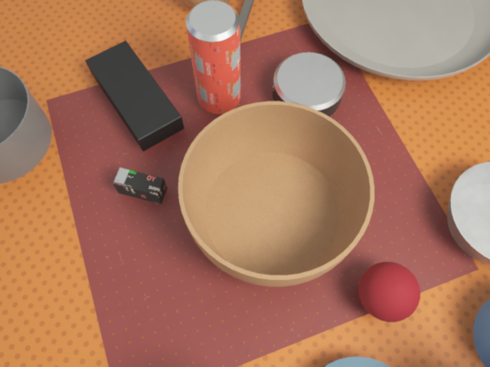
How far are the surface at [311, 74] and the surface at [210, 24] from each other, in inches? 5.9
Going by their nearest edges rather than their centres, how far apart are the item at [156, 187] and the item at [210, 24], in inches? 4.3
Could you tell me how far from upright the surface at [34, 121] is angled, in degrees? 1
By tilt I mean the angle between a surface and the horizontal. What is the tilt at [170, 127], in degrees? 89
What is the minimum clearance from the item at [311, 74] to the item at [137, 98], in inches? 4.5
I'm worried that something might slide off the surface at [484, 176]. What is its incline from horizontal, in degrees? 72
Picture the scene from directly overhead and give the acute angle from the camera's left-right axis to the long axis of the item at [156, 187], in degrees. 15
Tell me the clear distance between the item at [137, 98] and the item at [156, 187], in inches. 1.4
